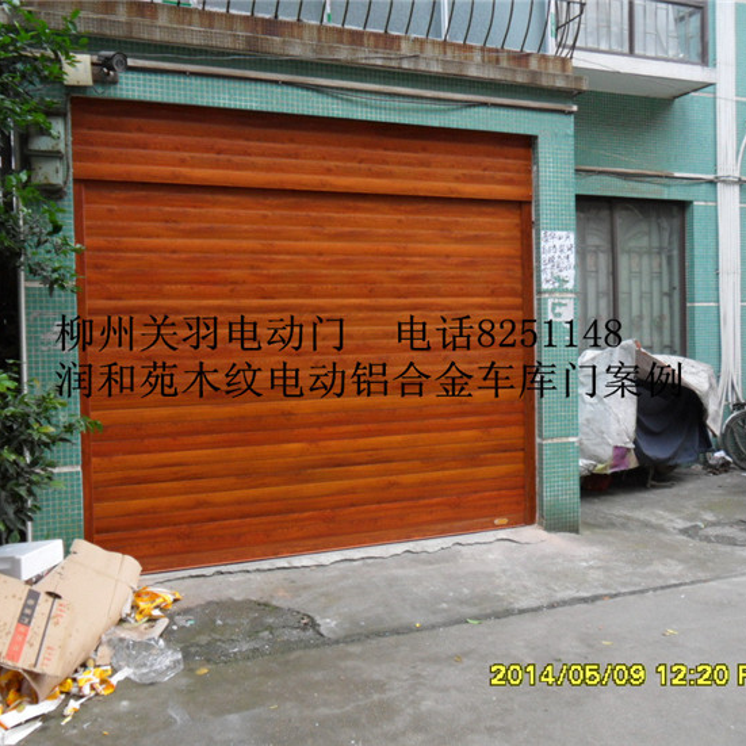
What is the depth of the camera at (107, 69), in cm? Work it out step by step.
Edges: (91, 67), (127, 67)
True size ≈ 17.8 cm
Size in the image = 127 − 91 = 36 px
Focal length ≈ 780 px
Distance = focal length × true size ÷ size in the image = 780 × 17.8 ÷ 36 = 385.7 cm
